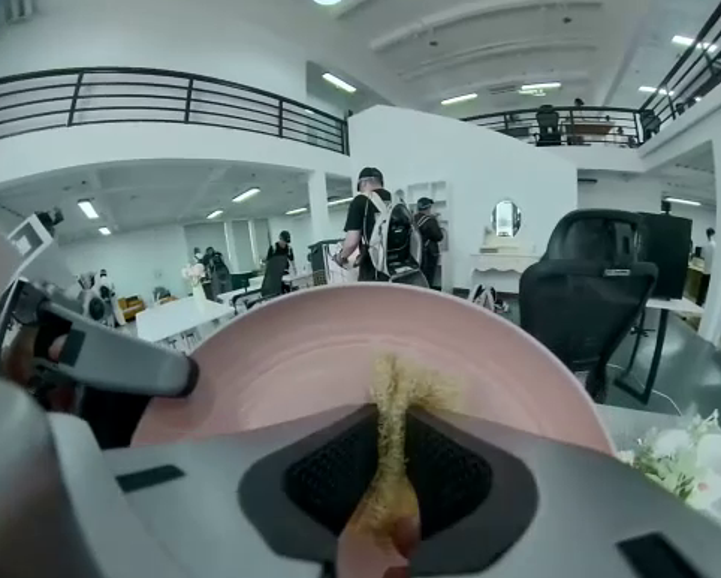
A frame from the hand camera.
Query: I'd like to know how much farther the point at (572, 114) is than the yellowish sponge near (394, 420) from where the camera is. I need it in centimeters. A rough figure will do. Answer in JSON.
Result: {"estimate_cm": 230}
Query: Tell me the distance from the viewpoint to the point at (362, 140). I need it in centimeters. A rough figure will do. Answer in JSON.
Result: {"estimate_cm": 361}
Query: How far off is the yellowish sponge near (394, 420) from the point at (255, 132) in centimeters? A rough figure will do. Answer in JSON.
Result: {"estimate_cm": 386}
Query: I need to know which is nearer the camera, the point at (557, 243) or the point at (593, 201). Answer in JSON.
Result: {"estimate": "point at (557, 243)"}
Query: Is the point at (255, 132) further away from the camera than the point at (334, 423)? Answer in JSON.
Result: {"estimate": true}
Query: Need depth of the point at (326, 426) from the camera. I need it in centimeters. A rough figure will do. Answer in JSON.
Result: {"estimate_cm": 8}
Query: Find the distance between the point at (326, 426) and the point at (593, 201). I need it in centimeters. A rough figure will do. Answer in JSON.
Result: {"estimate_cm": 526}
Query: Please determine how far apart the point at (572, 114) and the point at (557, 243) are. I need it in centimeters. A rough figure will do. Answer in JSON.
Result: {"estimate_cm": 483}
